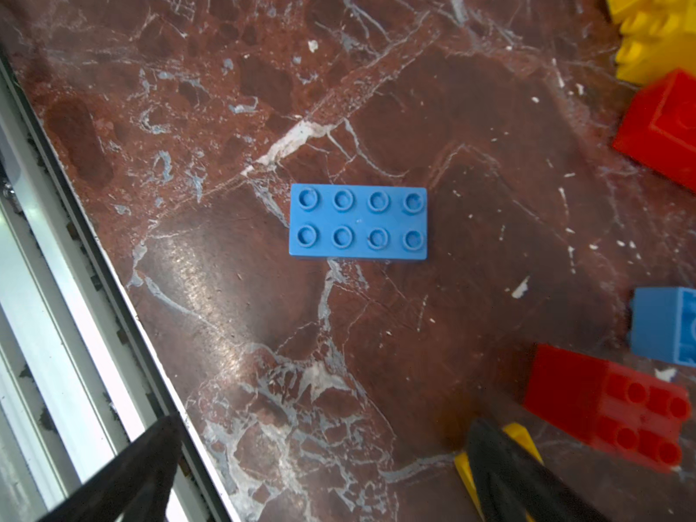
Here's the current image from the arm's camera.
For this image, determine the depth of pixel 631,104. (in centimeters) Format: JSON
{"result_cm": 16.8}
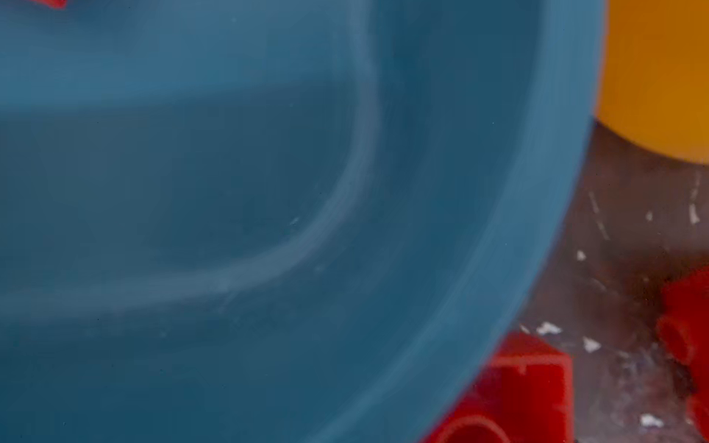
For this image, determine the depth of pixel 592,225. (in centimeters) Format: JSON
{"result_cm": 10.8}
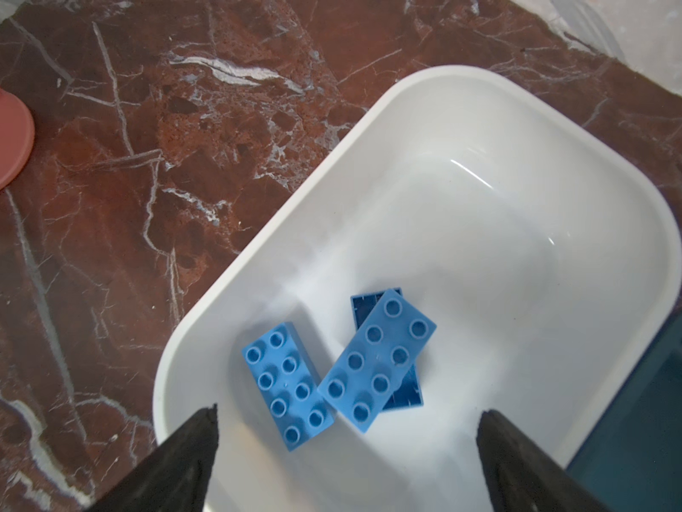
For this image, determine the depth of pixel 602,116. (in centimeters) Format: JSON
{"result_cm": 21.2}
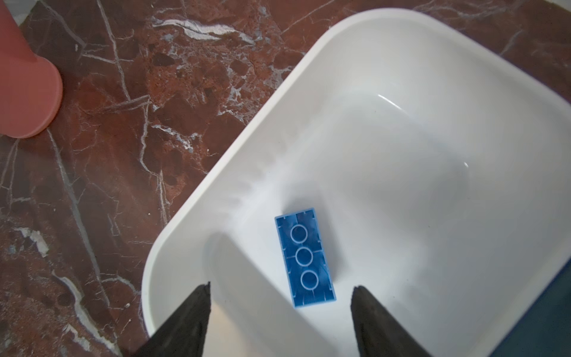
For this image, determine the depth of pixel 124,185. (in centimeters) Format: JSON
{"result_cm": 21.1}
